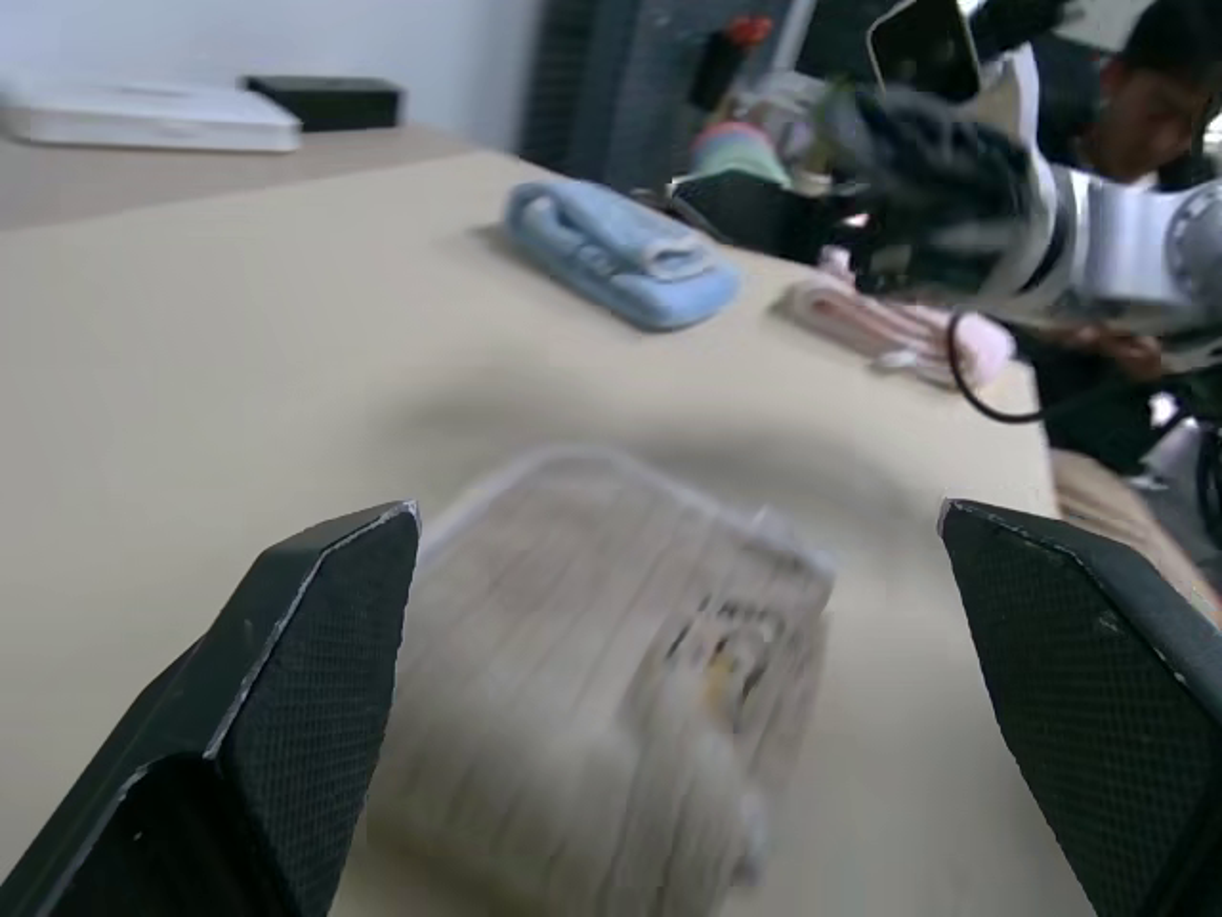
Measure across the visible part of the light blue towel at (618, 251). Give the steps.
True size ≈ 17.7 cm
Opposite edges: (514, 191), (718, 309)
Size in pixels = √((718 − 514)² + (309 − 191)²) = 236 px
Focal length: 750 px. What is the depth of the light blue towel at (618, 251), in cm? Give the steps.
Depth = focal length × true size / size in pixels = 750 × 17.7 / 236 = 56.2 cm
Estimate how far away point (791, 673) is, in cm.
23.2
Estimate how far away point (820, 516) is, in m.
0.37
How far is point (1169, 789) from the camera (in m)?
0.06
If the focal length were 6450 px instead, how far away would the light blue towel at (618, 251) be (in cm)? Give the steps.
Depth = focal length × true size / size in pixels = 6450 × 17.7 / 236 = 483.8 cm
